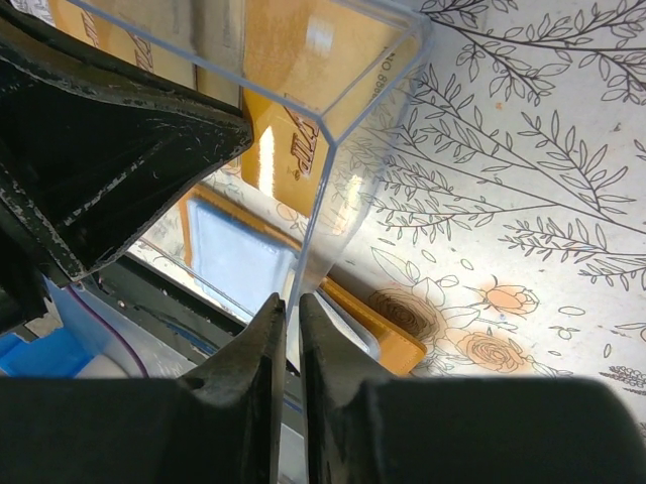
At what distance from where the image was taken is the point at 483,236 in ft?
0.536

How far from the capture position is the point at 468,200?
0.513 feet

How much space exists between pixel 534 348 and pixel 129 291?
0.366m

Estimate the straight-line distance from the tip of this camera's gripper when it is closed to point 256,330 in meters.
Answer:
0.043

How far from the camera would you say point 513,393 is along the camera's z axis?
35 millimetres

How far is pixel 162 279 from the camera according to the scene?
0.380 metres

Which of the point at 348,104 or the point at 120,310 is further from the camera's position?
the point at 120,310

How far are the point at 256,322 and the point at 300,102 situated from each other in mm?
78

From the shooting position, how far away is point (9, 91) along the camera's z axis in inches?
3.74

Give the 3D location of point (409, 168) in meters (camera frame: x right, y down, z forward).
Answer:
(0.031, -0.026, 0.160)

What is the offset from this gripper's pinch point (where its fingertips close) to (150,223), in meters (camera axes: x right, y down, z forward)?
(-0.049, -0.027, -0.001)

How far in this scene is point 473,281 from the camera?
18.0 cm

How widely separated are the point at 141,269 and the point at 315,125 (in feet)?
0.955

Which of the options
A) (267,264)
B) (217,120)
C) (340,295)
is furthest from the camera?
(267,264)

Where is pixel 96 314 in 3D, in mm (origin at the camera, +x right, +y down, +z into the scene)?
(-302, 96, 560)

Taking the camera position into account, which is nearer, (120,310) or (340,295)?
(340,295)

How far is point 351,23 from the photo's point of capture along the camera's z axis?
5.04 inches

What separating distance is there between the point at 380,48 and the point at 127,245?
0.334ft

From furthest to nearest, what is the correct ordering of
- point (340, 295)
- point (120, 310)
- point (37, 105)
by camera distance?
point (120, 310), point (340, 295), point (37, 105)

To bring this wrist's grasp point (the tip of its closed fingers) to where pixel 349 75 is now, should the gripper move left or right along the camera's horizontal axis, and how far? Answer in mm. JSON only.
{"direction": "right", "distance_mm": 19}

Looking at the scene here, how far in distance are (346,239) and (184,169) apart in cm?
8.1

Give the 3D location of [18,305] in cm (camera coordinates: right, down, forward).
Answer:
(-8.2, 1.7, 11.1)

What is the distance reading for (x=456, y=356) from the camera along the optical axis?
21.9 cm

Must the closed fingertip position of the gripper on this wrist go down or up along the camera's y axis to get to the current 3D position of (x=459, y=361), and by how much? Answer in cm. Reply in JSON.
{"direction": "down", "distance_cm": 3.9}

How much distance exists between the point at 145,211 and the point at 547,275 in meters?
0.143

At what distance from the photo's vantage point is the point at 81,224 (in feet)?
0.433

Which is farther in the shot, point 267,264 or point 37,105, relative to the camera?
point 267,264
